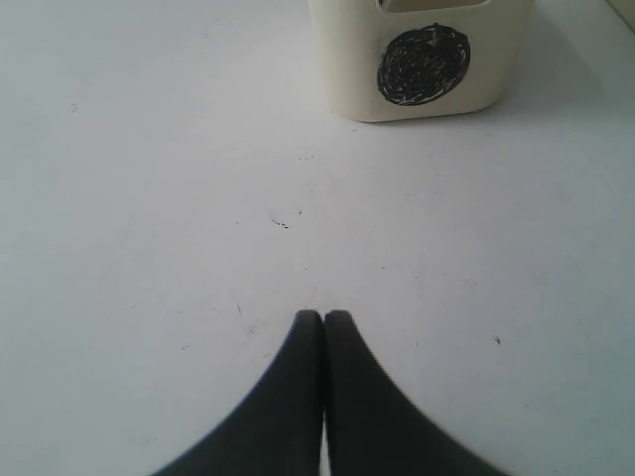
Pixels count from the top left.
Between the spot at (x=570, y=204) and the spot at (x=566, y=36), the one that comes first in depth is the spot at (x=570, y=204).
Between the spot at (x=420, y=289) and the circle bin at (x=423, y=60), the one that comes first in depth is the spot at (x=420, y=289).
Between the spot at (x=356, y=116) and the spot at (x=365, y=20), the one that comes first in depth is the spot at (x=365, y=20).
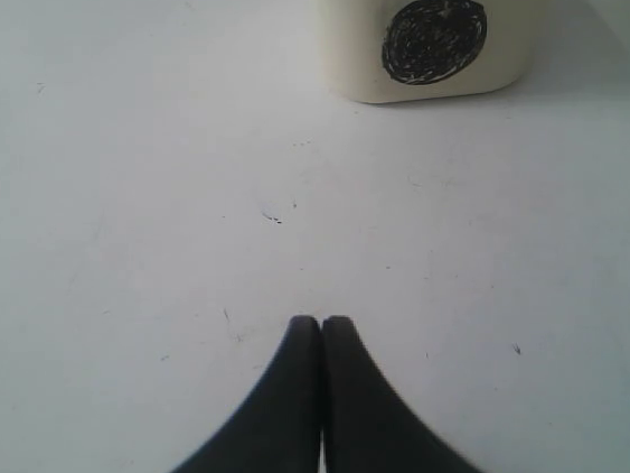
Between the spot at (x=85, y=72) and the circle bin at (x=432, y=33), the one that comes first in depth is the circle bin at (x=432, y=33).
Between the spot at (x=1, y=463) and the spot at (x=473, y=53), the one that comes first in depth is the spot at (x=1, y=463).
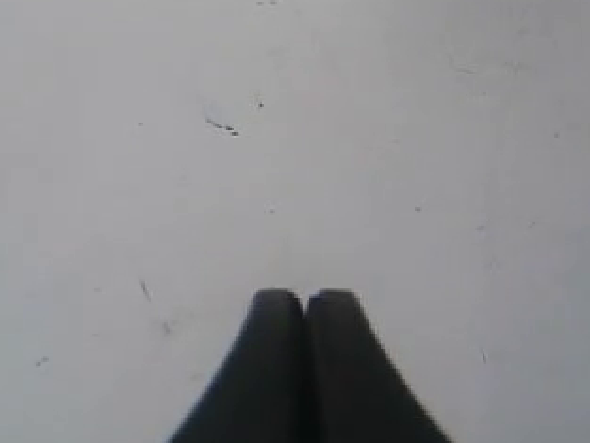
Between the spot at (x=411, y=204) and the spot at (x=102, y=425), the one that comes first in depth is the spot at (x=102, y=425).
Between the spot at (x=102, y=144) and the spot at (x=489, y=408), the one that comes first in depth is the spot at (x=489, y=408).
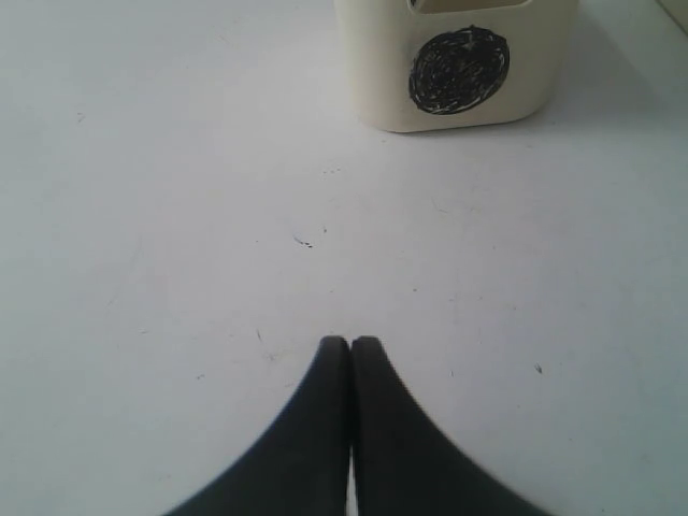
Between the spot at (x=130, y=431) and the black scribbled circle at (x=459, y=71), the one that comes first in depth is the spot at (x=130, y=431).
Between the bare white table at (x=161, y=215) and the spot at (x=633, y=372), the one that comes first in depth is the spot at (x=633, y=372).
